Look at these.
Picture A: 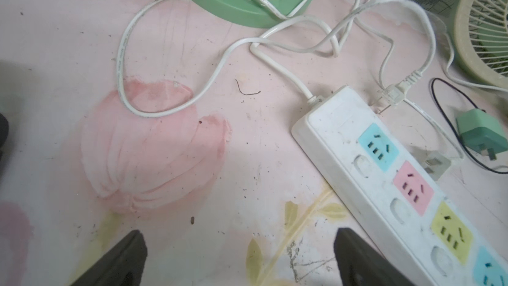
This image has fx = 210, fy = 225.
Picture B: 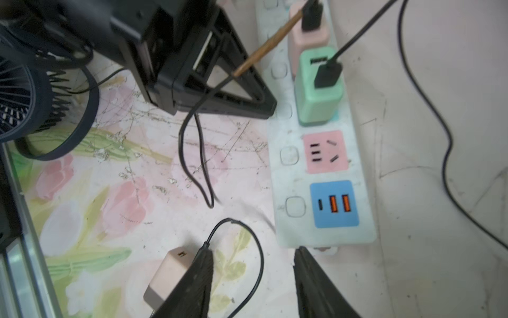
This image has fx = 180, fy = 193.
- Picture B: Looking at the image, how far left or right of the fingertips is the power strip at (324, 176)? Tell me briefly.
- Should be 6.2cm to the right.
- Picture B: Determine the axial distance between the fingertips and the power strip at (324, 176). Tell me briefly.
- 6.8cm more.
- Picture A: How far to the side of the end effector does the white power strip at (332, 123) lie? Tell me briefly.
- 8.2cm to the right, roughly.
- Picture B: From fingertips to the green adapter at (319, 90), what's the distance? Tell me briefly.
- Approximately 10.8cm.
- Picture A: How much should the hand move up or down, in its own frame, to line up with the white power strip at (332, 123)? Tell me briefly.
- 0.6cm up in the wrist view.
